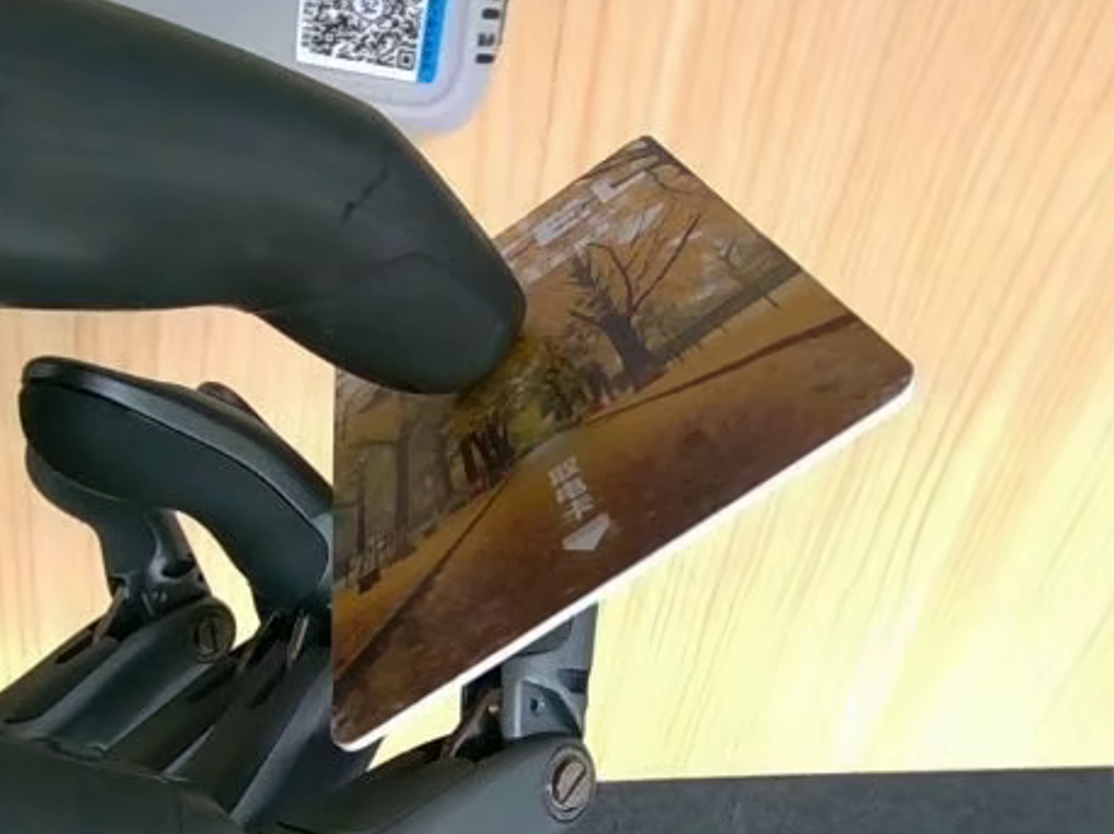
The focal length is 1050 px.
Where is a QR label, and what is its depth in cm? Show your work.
Position in the image: (368, 27)
Edge pixels: (301, 14), (425, 24)
Span in the image = √((425 - 301)² + (24 - 14)²) = 124 px
Actual span ≈ 2.2 cm
Depth = focal length · actual span / span in the image = 1050 · 2.2 / 124 = 18.6 cm
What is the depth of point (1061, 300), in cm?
27.7
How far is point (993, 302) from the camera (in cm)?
27.3
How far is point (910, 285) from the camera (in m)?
0.266
